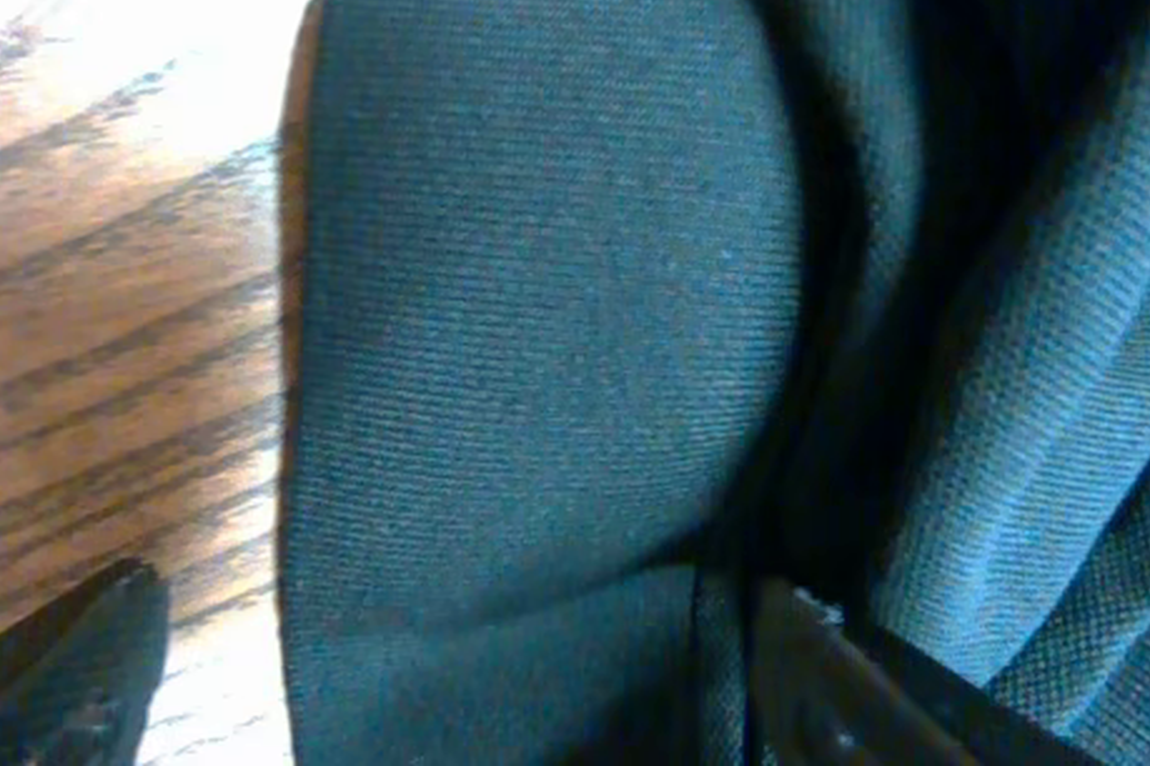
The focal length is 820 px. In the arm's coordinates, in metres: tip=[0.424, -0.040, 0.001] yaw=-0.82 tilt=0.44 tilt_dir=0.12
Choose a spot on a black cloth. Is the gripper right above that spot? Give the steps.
Black cloth: pixel (782, 301)
Spot straight below the gripper: (458, 603)
Offset right in the image: about 0.033 m
Offset up in the image: about 0.037 m
Image right, in the arm's axes = (cos(yaw), sin(yaw)) = (cos(-0.82), sin(-0.82)) = (0.682, -0.731)
Image up, in the arm's axes = (-sin(yaw), cos(yaw)) = (0.731, 0.682)
Move = offset right * image right + offset up * image up = 0.033 * (0.682, -0.731) + 0.037 * (0.731, 0.682) = (0.050, 0.001) m
Target = tip + move = (0.424, -0.040) + (0.050, 0.001) = (0.474, -0.039) m
Length of the move = sqrt(0.050^2 + 0.001^2) = 0.050 m
Lined up (within 0.02 m)? 0.050 >= 0.02, so no
